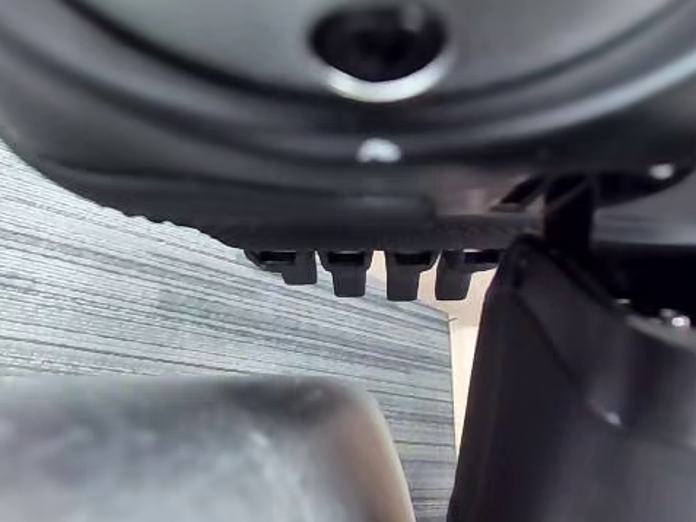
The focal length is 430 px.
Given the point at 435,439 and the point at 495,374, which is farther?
the point at 435,439

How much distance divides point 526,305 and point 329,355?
1.711 ft

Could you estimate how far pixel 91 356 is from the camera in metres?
0.424

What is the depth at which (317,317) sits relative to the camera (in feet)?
1.861

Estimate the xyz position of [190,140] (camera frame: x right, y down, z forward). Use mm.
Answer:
(-18, -13, 53)

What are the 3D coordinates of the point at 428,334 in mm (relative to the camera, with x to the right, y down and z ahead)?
(125, 116, 660)

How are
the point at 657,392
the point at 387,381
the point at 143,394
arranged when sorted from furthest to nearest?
the point at 387,381
the point at 143,394
the point at 657,392

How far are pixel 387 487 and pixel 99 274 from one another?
1.491ft

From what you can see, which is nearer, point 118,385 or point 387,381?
point 118,385

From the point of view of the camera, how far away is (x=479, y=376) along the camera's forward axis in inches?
2.47

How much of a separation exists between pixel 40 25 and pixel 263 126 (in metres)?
0.022

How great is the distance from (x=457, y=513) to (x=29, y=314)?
460mm

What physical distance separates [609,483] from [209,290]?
1.633ft

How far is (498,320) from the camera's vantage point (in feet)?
0.197

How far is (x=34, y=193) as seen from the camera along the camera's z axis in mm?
447

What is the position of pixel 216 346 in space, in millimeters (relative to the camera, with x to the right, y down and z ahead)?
(-145, 96, 488)

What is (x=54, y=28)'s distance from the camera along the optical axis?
0.047m

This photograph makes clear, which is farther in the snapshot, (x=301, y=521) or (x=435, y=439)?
(x=435, y=439)

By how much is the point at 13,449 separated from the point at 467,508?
58 millimetres

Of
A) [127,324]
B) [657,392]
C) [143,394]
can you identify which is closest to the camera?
[657,392]

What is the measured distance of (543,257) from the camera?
0.054 m

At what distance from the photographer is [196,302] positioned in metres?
0.492

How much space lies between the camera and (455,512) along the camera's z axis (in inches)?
2.45
